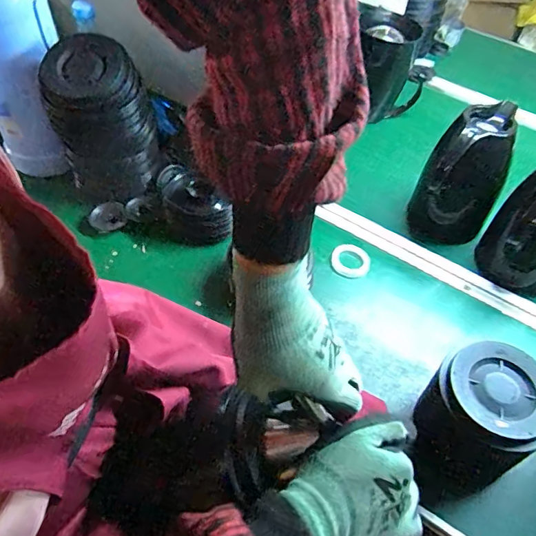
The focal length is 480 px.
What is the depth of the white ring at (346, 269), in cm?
74.8
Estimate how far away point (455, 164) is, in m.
0.70
